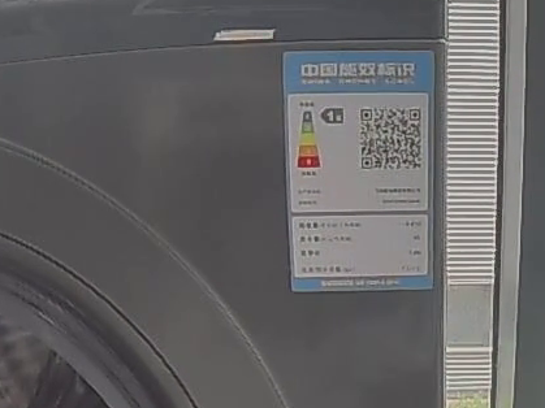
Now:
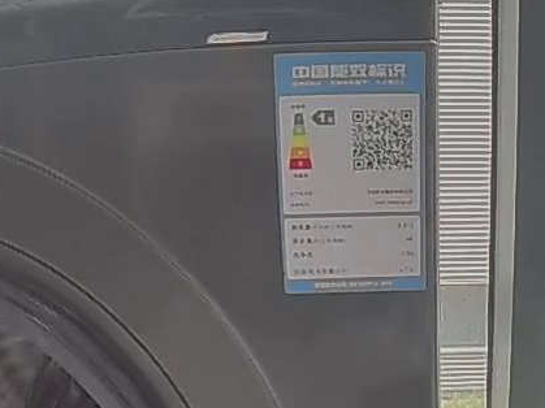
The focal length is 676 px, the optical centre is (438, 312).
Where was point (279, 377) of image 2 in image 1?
[284, 374]
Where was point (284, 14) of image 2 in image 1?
[293, 12]
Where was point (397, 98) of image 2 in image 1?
[405, 96]
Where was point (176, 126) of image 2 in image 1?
[184, 123]
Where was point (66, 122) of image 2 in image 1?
[75, 118]
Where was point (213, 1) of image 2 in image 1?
out of view
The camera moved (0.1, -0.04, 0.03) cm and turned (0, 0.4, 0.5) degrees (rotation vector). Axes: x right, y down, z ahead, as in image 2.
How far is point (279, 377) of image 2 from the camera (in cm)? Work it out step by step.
Same point in image 1: (284, 374)
Lens distortion: small
With the camera's turn undone = (284, 374) rotated by (0, -0.4, -0.5) degrees = (280, 375)
Parallax in y = 375 - 377 = -2 px, too small to triangulate
Depth by eye ≈ 32.8 cm
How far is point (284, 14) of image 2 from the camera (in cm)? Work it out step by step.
Same point in image 1: (293, 12)
Lens distortion: too large to triangulate
Depth by eye ≈ 27.3 cm
